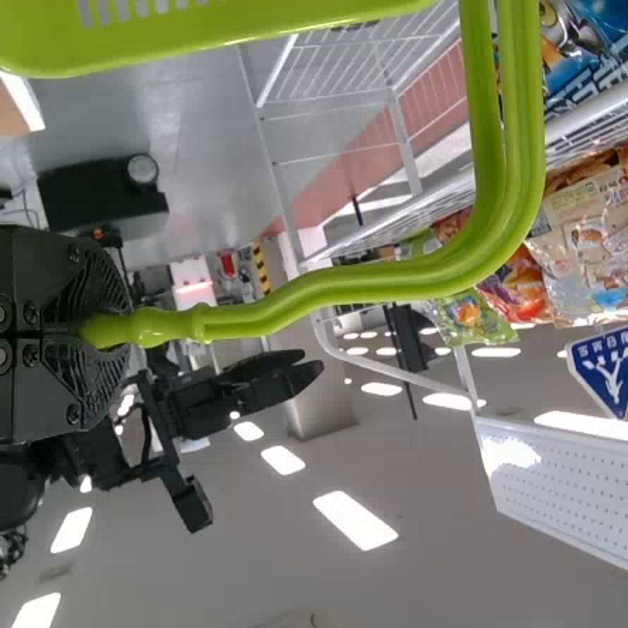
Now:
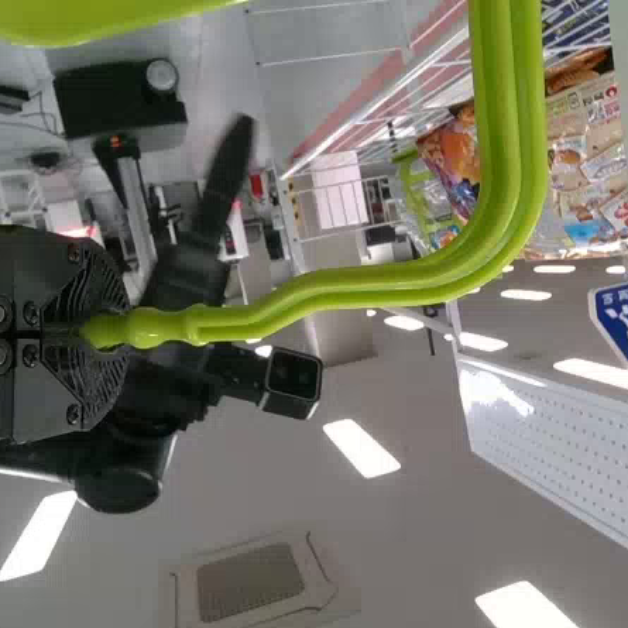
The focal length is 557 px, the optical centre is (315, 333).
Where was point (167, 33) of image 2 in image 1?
[147, 130]
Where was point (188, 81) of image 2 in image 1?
[166, 172]
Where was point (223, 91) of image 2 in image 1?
[198, 181]
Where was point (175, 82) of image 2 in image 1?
[155, 174]
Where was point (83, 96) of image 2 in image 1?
[67, 192]
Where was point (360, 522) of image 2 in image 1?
[364, 599]
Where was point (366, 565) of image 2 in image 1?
out of view
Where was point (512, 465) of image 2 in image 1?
[543, 520]
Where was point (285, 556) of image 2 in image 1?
out of view
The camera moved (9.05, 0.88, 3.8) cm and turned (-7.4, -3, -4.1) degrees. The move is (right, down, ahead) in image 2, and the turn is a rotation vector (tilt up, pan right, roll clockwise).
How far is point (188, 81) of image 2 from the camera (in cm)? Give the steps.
In image 1: (166, 172)
Lens distortion: small
Without the rotation = (166, 172) rotated by (7.4, 3, 4.1) degrees = (205, 83)
Shift in x = 205 − 188 = 17 px
Pixels from centre = 205 − 315 = -110 px
Depth = (focal length × move right − pixels from centre × move ahead) ÷ shift = (557 × 9.05 − (-110) × 3.8) ÷ 17 = (5040.85 − (-418)) ÷ 17 = 5458.85 ÷ 17 = 321.1 cm
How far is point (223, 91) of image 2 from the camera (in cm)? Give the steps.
In image 1: (198, 181)
Lens distortion: small
Without the rotation = (198, 181) rotated by (7.4, 3, 4.1) degrees = (238, 95)
Shift in x = 238 − 223 = 15 px
Pixels from centre = 238 − 315 = -77 px
Depth = (focal length × move right − pixels from centre × move ahead) ÷ shift = (557 × 9.05 − (-77) × 3.8) ÷ 15 = (5040.85 − (-292.6)) ÷ 15 = 5333.45 ÷ 15 = 355.6 cm
